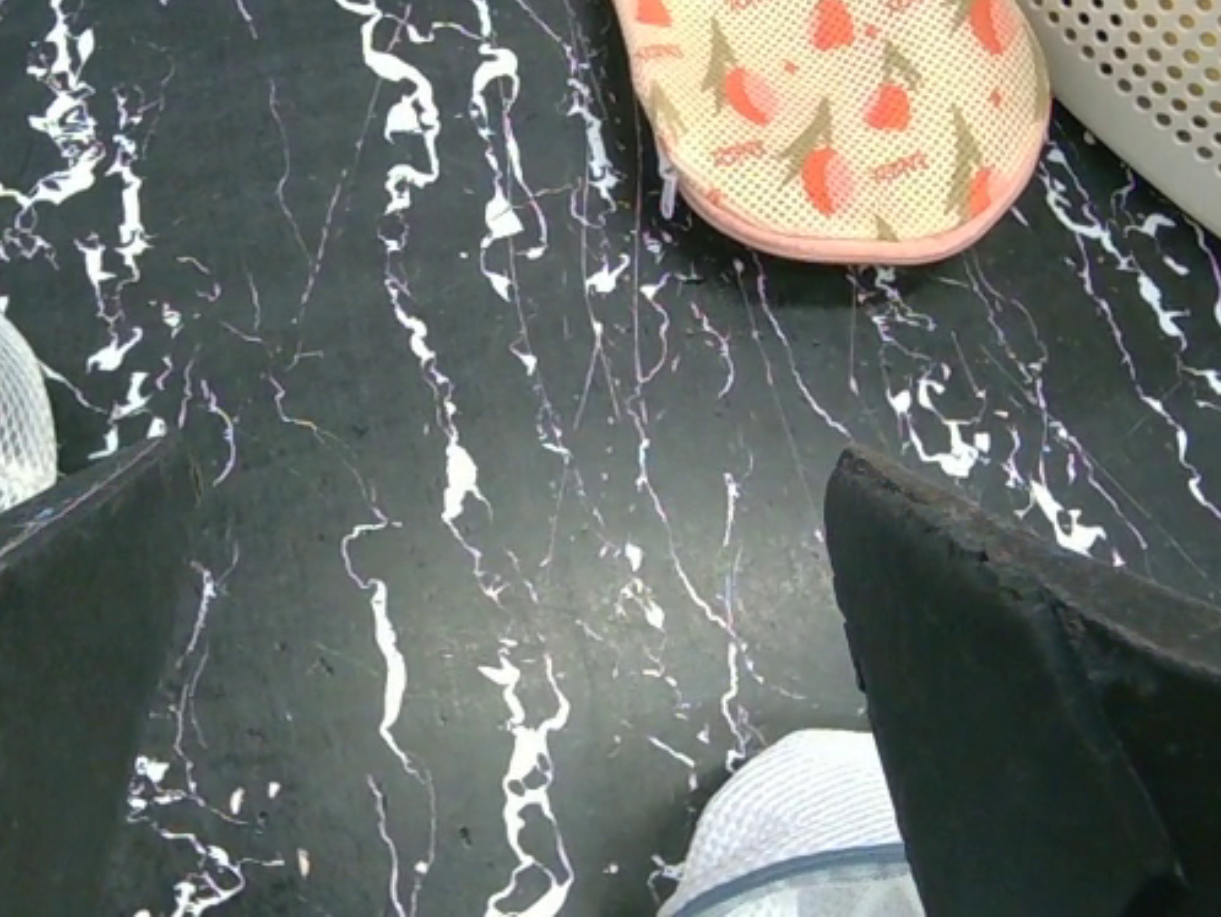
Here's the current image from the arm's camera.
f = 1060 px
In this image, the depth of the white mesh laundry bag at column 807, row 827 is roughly 26.2 cm.
